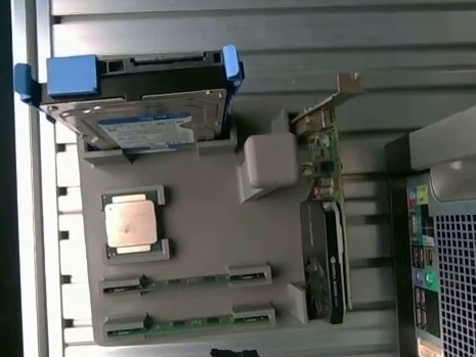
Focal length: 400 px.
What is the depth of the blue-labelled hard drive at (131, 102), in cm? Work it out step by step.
Actual span ≈ 10.7 cm
Opposite edges: (40, 109), (233, 96)
Apparent span = √((233 - 40)² + (109 - 96)²) = 193 px
Depth = focal length · actual span / apparent span = 400 · 10.7 / 193 = 22.2 cm
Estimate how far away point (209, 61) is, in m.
0.217
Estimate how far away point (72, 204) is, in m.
0.367
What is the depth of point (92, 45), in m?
0.375
